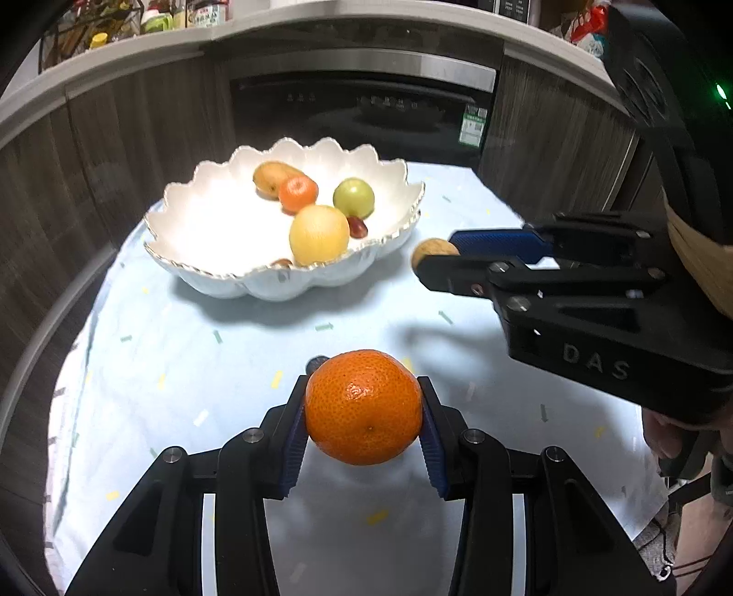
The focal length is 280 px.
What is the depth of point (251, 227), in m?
0.29
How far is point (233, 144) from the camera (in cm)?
57.9
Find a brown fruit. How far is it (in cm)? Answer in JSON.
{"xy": [434, 249], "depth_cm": 13.8}
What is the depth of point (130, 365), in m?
0.18
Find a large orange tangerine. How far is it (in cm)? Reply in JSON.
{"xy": [363, 407], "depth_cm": 8.4}
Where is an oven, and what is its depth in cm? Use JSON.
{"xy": [362, 110], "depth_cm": 46.5}
